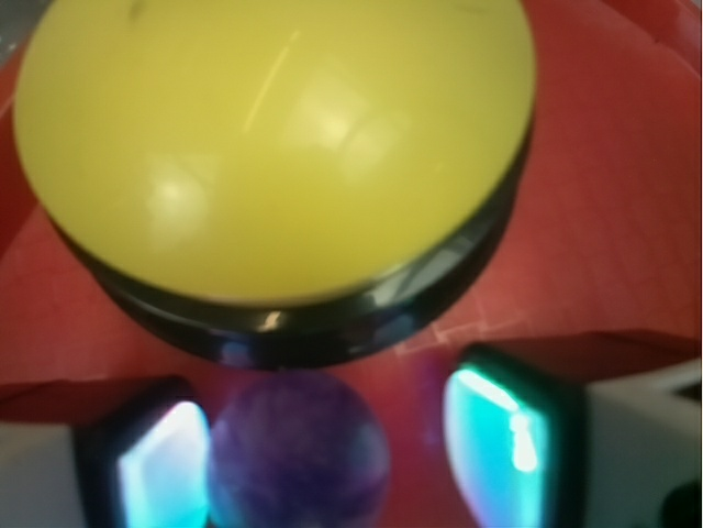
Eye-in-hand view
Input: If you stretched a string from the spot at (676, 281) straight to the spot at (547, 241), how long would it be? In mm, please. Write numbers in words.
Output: Thirty-two millimetres
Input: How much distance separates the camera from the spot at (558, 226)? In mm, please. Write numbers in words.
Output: Seventy-seven millimetres
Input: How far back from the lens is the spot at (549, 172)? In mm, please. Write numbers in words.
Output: Eighty millimetres
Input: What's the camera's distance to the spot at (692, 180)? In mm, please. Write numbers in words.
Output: Seventy-nine millimetres
